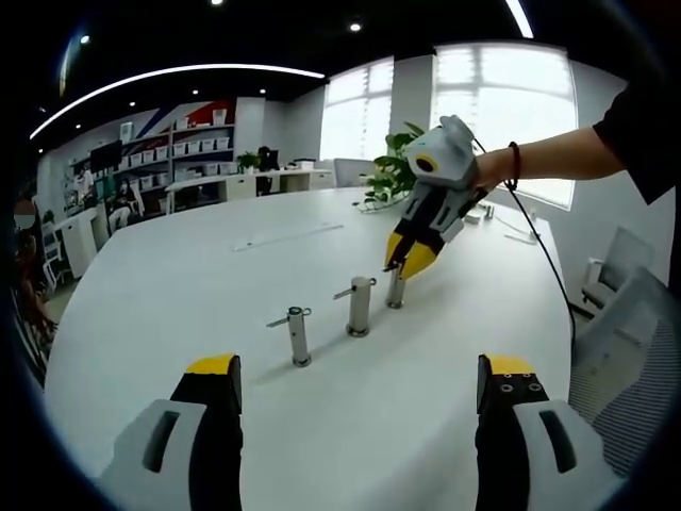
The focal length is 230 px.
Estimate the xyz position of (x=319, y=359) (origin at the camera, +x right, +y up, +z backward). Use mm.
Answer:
(-34, -98, -206)

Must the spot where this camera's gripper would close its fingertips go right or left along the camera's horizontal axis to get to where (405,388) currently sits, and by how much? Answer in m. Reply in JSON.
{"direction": "right", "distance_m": 0.044}

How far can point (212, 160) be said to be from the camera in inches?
156.54

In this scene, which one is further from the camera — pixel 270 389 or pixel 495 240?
pixel 495 240

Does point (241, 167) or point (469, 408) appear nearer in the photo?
point (469, 408)

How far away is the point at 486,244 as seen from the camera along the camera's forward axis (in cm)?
57.5

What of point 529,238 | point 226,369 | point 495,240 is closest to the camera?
point 226,369

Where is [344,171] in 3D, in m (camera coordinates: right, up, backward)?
(-0.078, 0.701, -1.714)

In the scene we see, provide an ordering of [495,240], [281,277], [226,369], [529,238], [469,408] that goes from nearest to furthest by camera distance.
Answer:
[226,369], [469,408], [281,277], [495,240], [529,238]

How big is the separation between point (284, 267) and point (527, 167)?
1.347ft

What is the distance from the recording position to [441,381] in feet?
0.60

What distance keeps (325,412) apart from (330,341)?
86 millimetres

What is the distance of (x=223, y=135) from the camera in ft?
13.02

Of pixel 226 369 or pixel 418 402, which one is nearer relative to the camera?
pixel 226 369

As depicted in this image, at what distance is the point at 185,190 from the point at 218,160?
1.48 meters

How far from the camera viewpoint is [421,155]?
223 mm

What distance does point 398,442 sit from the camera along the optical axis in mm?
128

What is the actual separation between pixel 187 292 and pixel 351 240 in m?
0.36

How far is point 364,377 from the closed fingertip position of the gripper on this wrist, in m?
0.09

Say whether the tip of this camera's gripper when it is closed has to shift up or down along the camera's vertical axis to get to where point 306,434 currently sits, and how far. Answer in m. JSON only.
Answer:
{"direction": "down", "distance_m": 0.075}

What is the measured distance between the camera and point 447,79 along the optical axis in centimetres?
199.7

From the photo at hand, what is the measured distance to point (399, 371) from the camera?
0.20 meters

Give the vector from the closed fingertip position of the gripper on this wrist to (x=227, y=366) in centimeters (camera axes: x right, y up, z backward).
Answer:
(-6.2, 0.9, 3.2)

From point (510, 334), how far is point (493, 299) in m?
0.09

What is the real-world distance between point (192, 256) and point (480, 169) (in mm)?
531

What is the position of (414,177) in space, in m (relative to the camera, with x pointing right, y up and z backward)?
(0.223, 0.303, -0.775)

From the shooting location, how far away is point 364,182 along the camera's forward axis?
1.78 m
